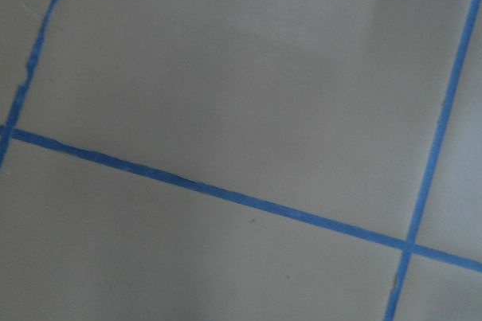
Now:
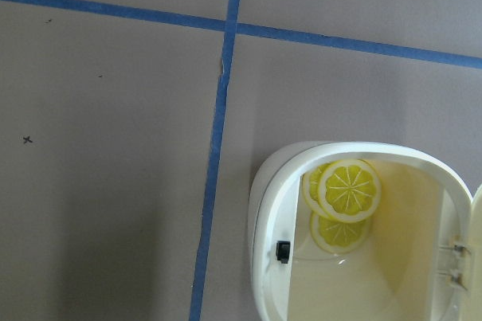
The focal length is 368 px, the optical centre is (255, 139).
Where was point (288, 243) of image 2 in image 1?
out of view
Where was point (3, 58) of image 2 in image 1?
[205, 249]
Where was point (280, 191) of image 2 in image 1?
out of view
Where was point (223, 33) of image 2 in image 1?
[401, 251]
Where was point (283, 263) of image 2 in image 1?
out of view
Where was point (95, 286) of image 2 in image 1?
out of view
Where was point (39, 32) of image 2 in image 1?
[241, 229]
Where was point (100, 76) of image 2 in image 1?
[288, 277]
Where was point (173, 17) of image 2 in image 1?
[360, 231]
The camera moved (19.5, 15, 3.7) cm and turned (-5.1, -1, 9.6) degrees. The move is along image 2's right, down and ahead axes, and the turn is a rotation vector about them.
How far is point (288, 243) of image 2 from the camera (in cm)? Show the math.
In image 1: out of view, so can't triangulate
Depth: about 21.7 cm
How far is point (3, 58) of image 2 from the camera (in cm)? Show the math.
In image 1: (205, 249)
Lens distortion: small
Corrected for the turn = (205, 249) rotated by (5.1, 1, -9.6) degrees = (228, 220)
Shift in x = 228 - 3 = 225 px
Pixels from centre = 228 - 255 = -27 px
Depth = (focal length * move right - pixels from centre * move ahead) / shift = (368 * 19.5 - (-27) * 3.7) / 225 = (7176 - (-99.9)) / 225 = 7275.9 / 225 = 32.3 cm
